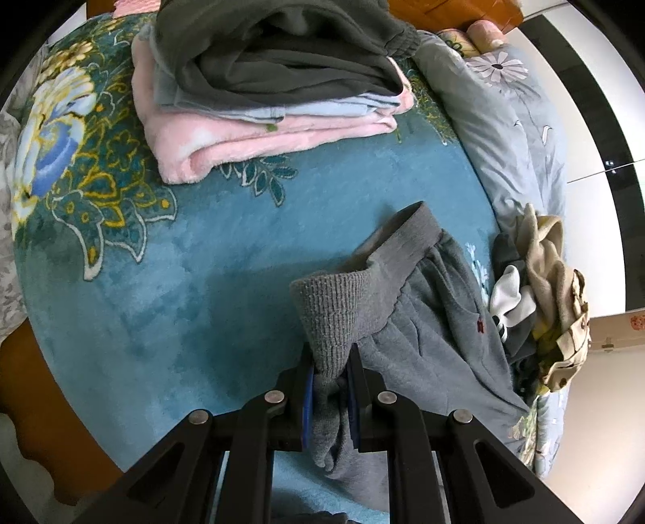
<question>is the spot at pixel (343, 197) more distant from the lens than the spot at pixel (504, 294)
A) Yes
B) No</question>
<answer>B) No</answer>
<question>Quick one: depth of the spot at pixel (140, 372)?
A) 38.5 centimeters
B) 13.2 centimeters
C) 7.7 centimeters
D) 22.5 centimeters</question>
<answer>B) 13.2 centimeters</answer>
<question>Range to the spot at pixel (203, 460)?
A) 5.0 centimeters
B) 9.4 centimeters</question>
<answer>A) 5.0 centimeters</answer>
<question>Say the depth of the spot at pixel (413, 422).
A) 19.8 centimeters
B) 6.3 centimeters
C) 35.2 centimeters
D) 11.2 centimeters</question>
<answer>B) 6.3 centimeters</answer>
<question>Q: distance between the spot at pixel (328, 496) and the spot at pixel (338, 136)?
A) 8.3 centimeters
B) 38.5 centimeters
C) 3.8 centimeters
D) 17.9 centimeters</question>
<answer>B) 38.5 centimeters</answer>
<question>The spot at pixel (413, 422) to the spot at pixel (343, 197), how far?
A) 4.6 centimeters
B) 22.2 centimeters
C) 10.2 centimeters
D) 2.1 centimeters</question>
<answer>B) 22.2 centimeters</answer>
<question>Estimate depth: the spot at pixel (338, 136).
A) 43.3 centimeters
B) 24.1 centimeters
C) 13.4 centimeters</question>
<answer>B) 24.1 centimeters</answer>
<question>Checking: how far is the spot at pixel (328, 496) from my camera right now?
A) 4.8 centimeters
B) 7.5 centimeters
C) 11.8 centimeters
D) 18.4 centimeters</question>
<answer>D) 18.4 centimeters</answer>
